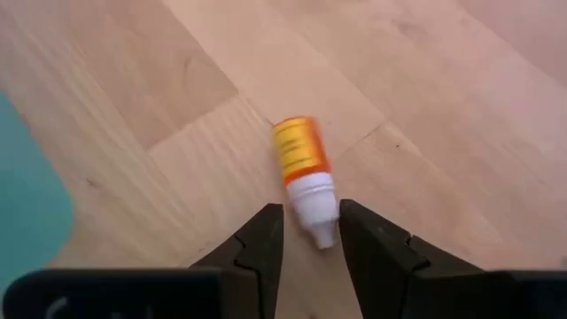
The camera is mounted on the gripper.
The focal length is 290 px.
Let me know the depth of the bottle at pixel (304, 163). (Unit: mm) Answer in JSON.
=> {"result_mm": 104}
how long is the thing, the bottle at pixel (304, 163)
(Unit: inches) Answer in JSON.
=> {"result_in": 2.0}
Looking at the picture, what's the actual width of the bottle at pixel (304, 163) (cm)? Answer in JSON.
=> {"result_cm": 1.7}
